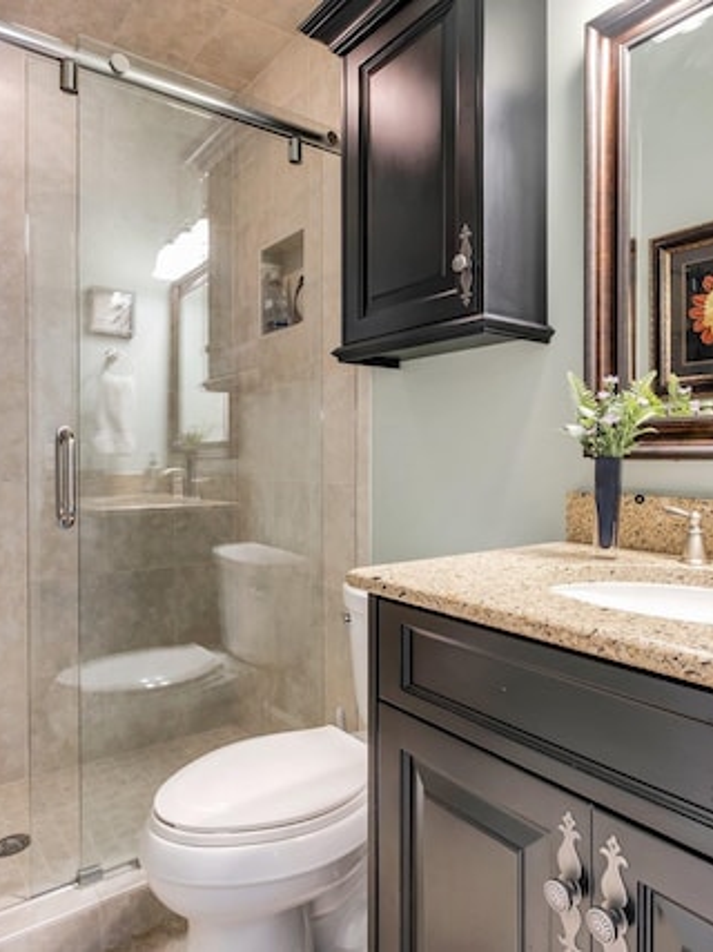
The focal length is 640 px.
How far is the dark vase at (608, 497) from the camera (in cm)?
114.8
